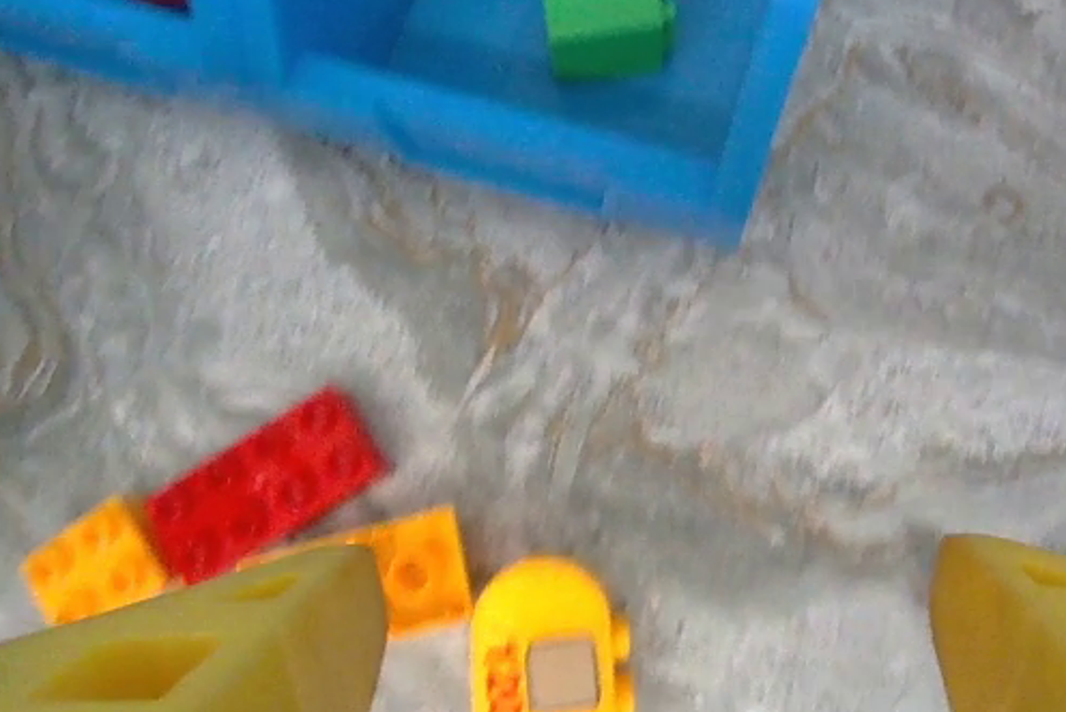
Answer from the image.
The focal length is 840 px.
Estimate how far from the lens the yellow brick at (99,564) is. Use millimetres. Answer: 242 millimetres
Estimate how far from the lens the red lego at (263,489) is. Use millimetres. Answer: 249 millimetres
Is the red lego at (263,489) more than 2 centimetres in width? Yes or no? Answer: yes
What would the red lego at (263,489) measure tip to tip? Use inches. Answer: 2.6 inches
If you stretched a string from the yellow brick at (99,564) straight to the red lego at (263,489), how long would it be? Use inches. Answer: 2.0 inches
